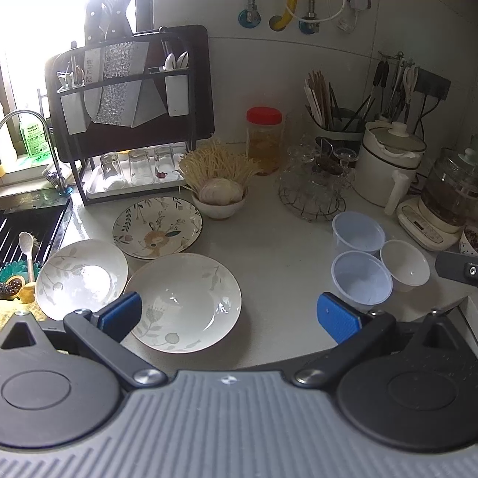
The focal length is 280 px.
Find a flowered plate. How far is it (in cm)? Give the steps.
Location: (156, 228)
Edge pixels: (113, 238), (200, 215)
Apparent size = sqrt((200 - 113)^2 + (238 - 215)^2) = 90 px
Real size: about 18.4 cm
Depth = focal length * real size / apparent size = 280 * 18.4 / 90 = 57.2 cm
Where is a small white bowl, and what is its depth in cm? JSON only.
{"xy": [219, 213], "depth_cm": 54.8}
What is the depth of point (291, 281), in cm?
48.5
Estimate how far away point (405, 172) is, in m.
0.57
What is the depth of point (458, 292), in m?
0.46
